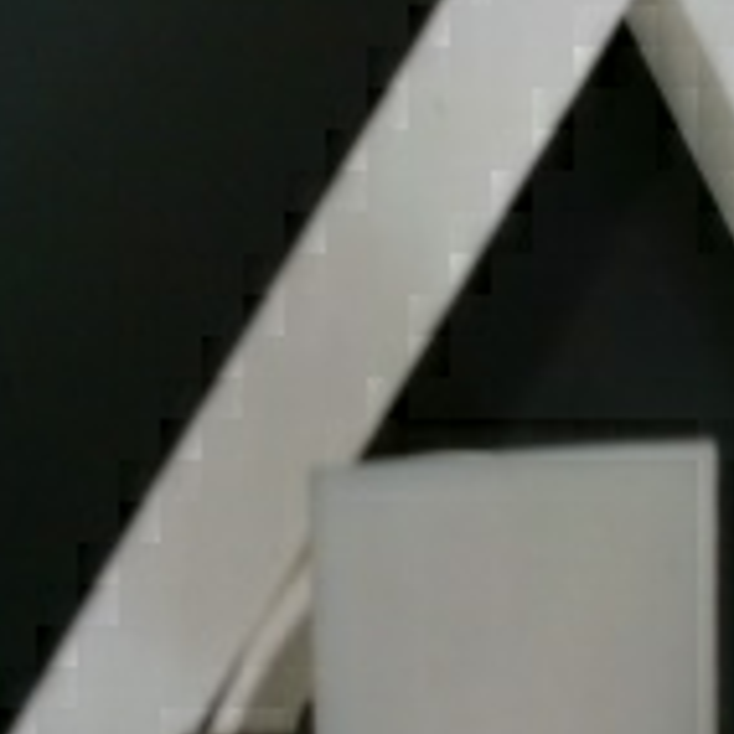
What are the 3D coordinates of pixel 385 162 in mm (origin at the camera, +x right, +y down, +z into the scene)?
(3, -18, 131)

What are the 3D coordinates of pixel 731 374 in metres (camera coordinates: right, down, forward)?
(0.072, 0.001, 0.156)

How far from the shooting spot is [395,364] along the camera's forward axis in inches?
5.18

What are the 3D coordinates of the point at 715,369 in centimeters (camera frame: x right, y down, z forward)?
(6.9, 0.0, 15.6)

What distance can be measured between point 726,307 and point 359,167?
0.254 feet

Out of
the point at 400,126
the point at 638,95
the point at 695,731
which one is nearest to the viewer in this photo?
the point at 695,731

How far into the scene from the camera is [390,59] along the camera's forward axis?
0.16m

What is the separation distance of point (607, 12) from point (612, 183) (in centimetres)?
3.3

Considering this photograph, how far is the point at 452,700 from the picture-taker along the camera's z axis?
80 mm

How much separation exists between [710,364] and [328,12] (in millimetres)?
85

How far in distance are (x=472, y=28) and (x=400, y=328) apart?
2.9cm

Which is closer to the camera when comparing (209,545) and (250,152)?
(209,545)

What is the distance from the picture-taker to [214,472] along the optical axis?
134 millimetres

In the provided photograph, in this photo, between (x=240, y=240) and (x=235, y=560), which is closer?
(x=235, y=560)

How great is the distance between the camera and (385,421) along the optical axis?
6.35 inches

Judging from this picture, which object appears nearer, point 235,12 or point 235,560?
point 235,560

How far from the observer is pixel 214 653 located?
0.442 feet

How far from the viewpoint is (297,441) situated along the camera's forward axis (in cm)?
13.3

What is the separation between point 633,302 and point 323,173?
2.48 inches

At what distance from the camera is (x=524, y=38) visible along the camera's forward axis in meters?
0.13

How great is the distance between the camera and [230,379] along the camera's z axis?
133mm

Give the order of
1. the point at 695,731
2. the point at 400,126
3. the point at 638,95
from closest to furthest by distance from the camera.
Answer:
the point at 695,731 < the point at 400,126 < the point at 638,95

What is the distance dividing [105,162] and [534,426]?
0.09 m
